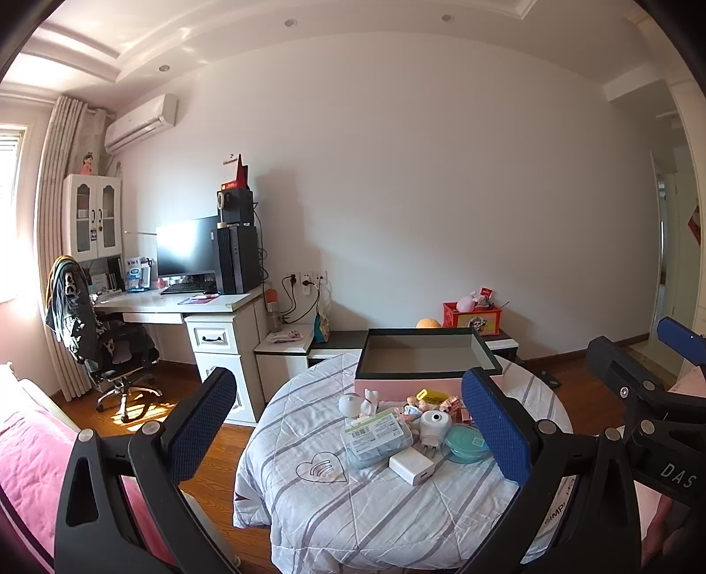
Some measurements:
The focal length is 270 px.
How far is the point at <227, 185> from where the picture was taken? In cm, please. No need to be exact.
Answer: About 137 centimetres
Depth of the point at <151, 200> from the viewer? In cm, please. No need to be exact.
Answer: About 169 centimetres
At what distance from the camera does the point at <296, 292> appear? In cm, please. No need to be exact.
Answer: About 171 centimetres
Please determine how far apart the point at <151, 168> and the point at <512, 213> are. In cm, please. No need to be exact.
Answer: About 277 centimetres
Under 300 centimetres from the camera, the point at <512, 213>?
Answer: Yes
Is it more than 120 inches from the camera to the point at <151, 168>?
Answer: No
